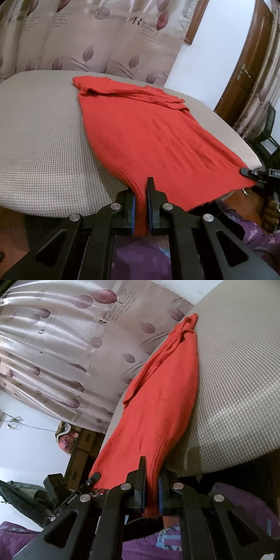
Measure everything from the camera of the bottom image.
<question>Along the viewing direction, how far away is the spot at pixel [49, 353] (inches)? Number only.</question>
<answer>26.5</answer>
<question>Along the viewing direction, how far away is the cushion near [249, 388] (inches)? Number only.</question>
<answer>3.2</answer>
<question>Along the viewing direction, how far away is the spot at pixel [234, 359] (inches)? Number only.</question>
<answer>4.3</answer>
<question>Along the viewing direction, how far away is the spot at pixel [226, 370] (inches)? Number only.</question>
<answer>4.6</answer>
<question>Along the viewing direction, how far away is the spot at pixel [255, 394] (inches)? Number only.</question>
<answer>2.9</answer>
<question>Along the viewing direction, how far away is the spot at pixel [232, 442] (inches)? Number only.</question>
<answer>3.4</answer>
